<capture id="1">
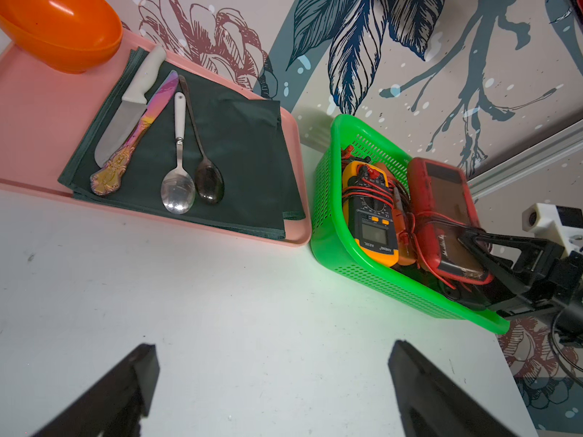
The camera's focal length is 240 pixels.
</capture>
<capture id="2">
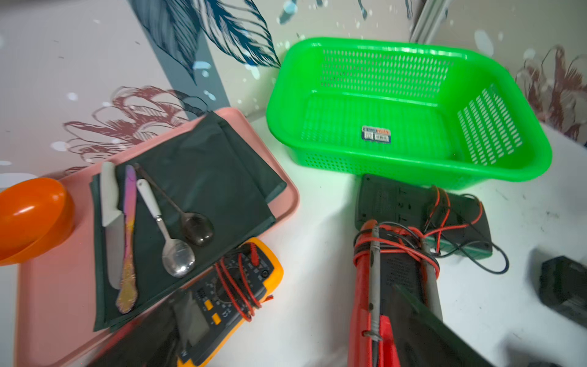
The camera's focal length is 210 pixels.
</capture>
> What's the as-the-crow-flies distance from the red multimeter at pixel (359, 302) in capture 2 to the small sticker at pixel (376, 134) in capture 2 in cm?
29.5 cm
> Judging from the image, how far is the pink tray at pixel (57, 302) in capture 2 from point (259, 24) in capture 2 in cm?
49.3 cm
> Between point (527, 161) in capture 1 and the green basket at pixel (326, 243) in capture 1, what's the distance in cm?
61.8 cm
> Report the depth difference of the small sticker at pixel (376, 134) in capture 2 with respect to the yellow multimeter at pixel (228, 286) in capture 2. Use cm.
17.1 cm
